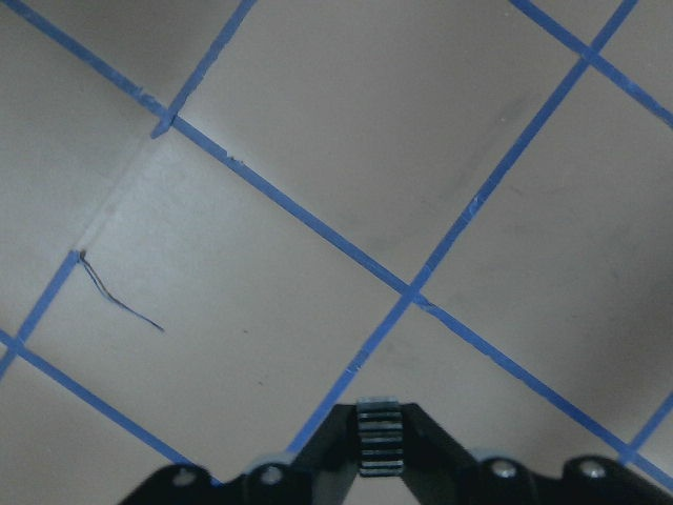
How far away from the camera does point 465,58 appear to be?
1.285 ft

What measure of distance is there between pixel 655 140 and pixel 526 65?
4.83 inches

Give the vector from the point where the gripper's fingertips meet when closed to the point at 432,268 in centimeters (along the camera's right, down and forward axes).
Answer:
(6.7, -4.4, 25.2)

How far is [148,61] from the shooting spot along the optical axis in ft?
1.30

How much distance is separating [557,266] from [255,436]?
0.30 m

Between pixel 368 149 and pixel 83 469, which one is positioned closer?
pixel 368 149

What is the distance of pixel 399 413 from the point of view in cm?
14.5

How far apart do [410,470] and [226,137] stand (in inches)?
13.44

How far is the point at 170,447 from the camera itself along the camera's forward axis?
434 millimetres

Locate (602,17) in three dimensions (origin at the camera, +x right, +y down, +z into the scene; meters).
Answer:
(0.209, -0.187, 0.386)

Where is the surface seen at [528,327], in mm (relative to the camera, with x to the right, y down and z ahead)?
(161, 64, 416)

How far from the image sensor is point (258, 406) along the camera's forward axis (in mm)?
428

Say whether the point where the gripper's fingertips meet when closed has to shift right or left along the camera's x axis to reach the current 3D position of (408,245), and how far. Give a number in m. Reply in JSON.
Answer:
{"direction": "right", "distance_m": 0.047}

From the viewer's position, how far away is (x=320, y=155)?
1.321 feet

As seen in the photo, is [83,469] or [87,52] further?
[83,469]

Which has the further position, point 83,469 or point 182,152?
point 83,469

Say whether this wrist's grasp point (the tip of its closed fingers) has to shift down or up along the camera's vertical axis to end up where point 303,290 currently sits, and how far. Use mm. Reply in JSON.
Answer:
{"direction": "up", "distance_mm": 25}

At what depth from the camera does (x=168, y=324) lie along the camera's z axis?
1.383 feet

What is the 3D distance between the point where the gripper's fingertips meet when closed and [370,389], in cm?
27.2

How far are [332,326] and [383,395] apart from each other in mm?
75

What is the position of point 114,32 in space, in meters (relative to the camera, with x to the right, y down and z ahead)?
(-0.182, -0.178, 0.394)

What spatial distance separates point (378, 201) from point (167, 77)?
0.20m

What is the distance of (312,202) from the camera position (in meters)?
0.41

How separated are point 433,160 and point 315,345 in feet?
0.61

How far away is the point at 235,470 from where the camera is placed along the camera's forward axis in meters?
0.44
